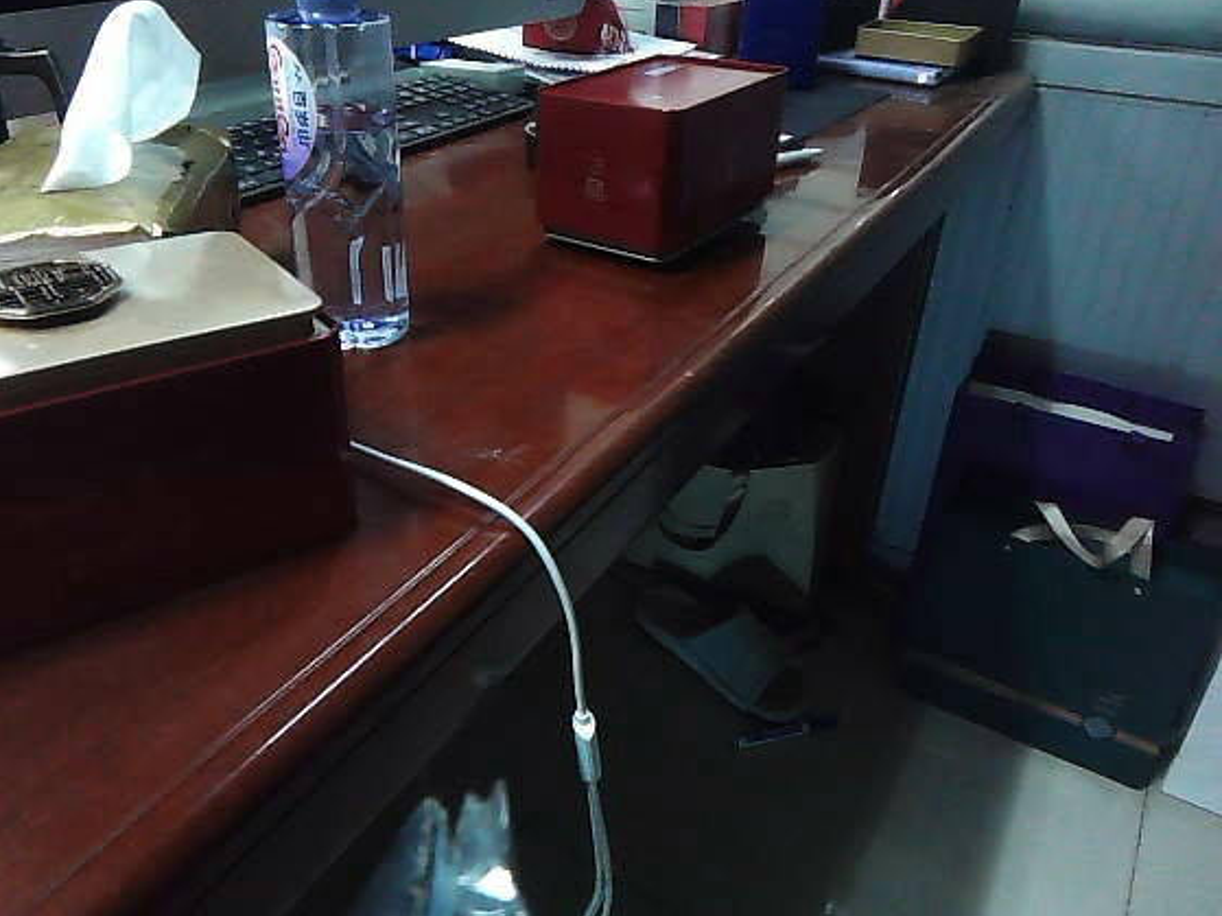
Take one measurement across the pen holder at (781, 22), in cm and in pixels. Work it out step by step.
Actual size ≈ 7.9 cm
Opposite edges: (743, 26), (819, 35)
Size in the image = √((819 − 743)² + (35 − 26)²) = 77 px
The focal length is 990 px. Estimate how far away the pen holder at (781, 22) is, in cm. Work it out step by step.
Depth = focal length × actual size ÷ size in the image = 990 × 7.9 ÷ 77 = 101.6 cm
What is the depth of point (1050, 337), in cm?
125.3
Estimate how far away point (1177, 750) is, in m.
1.222
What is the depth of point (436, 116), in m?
0.901
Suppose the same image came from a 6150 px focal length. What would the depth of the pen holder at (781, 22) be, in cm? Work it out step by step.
Depth = focal length × actual size ÷ size in the image = 6150 × 7.9 ÷ 77 = 631.0 cm
